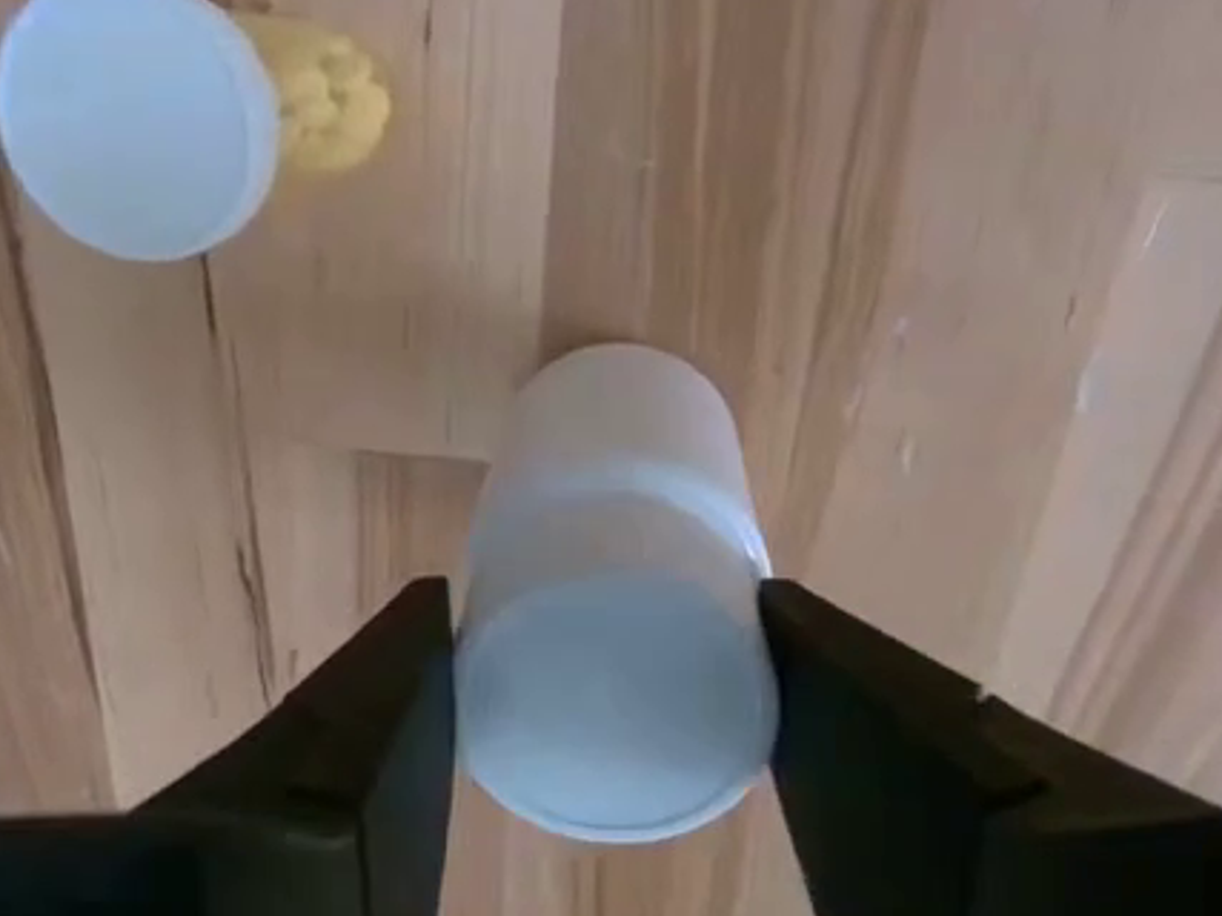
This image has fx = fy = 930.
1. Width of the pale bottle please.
about 30mm
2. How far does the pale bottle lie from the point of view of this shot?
about 88mm
